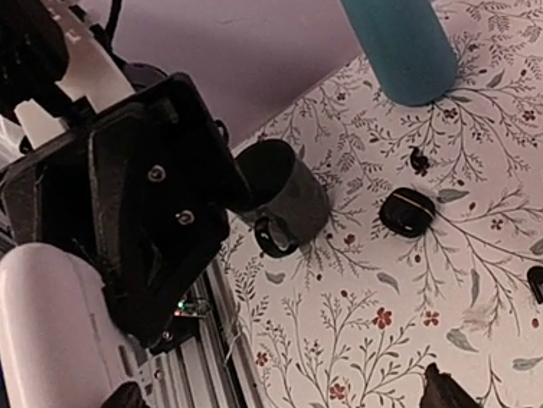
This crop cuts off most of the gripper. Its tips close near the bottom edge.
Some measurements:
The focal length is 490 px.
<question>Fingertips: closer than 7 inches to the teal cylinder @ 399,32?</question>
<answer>no</answer>
